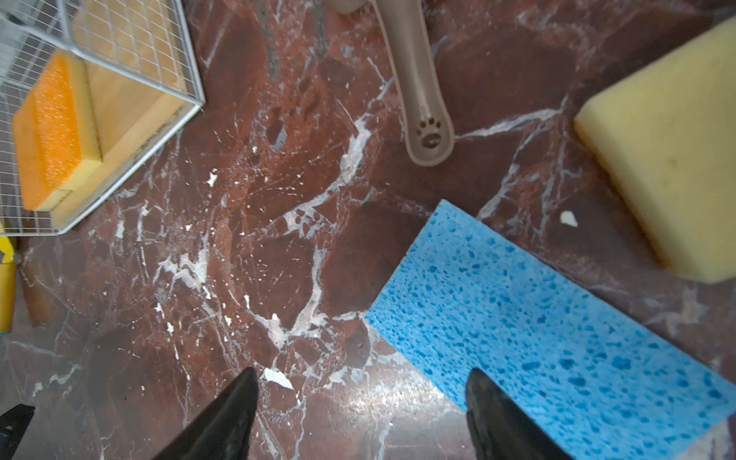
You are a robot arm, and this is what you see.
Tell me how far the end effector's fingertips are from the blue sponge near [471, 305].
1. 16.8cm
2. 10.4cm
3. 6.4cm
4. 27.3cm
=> 3
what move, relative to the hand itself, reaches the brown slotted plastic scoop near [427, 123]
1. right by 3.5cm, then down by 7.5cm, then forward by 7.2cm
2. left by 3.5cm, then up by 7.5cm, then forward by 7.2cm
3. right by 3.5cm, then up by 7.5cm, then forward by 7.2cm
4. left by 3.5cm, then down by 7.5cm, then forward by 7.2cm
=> 3
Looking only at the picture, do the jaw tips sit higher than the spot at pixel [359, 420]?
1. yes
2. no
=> 1
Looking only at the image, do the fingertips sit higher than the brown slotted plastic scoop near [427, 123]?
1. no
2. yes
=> 1
